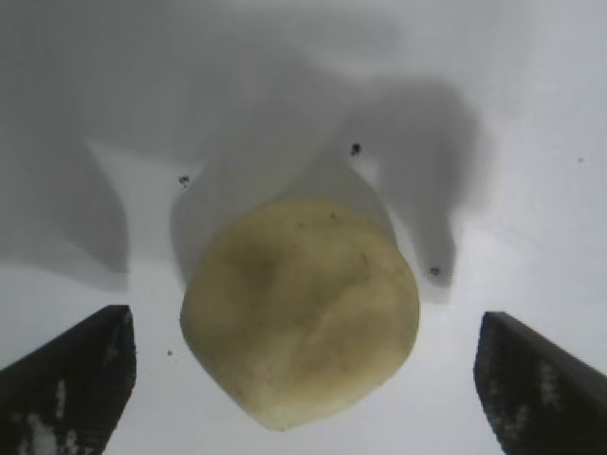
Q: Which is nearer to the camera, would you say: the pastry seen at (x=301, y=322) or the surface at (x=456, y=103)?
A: It looks like the pastry seen at (x=301, y=322) is nearer.
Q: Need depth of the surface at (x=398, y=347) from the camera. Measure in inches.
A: The surface at (x=398, y=347) sits about 4.6 inches away.
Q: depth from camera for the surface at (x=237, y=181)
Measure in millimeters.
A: I'd say 128 millimeters.
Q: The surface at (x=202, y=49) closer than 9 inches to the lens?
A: Yes
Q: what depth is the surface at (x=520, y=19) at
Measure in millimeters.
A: About 115 millimeters.
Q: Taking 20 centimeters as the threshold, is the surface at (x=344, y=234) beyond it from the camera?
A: No
